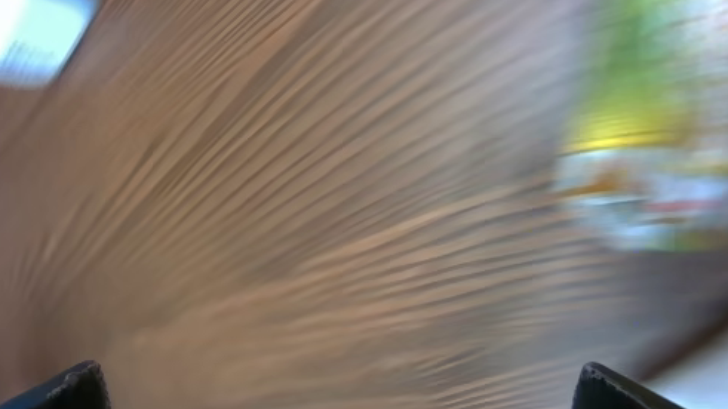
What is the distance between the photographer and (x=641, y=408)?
7.6 centimetres

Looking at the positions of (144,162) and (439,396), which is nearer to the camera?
(439,396)

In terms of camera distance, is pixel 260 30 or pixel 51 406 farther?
pixel 260 30

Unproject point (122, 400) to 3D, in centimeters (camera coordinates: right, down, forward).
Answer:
(-21.6, 17.5, 41.2)

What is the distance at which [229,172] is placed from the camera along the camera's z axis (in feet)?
0.98

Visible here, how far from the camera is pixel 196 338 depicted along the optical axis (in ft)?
1.13

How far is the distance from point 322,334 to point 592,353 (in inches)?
5.73

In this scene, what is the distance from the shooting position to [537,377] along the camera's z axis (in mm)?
230

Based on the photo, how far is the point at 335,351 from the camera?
11.26 inches

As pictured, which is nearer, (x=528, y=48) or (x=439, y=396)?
(x=528, y=48)

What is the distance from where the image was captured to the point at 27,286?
1.491 ft

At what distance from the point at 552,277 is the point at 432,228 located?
0.06 meters

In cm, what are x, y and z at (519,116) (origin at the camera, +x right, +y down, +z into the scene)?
(6.7, -3.8, 21.2)

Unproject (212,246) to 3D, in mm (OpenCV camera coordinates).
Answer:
(-102, 28, 318)

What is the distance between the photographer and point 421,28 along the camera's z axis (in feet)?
0.74

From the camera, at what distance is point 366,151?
0.821 feet

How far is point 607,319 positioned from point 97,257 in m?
0.37

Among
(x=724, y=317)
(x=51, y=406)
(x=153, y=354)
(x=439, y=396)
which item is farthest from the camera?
(x=153, y=354)

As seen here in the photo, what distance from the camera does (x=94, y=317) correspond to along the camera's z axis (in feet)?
1.33

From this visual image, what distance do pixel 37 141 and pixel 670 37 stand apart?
1.457 feet

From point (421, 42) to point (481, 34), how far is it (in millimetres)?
27

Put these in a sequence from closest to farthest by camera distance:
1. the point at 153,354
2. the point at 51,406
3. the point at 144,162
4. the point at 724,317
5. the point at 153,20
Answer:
the point at 51,406 < the point at 724,317 < the point at 153,20 < the point at 144,162 < the point at 153,354

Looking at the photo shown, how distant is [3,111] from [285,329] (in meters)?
0.34
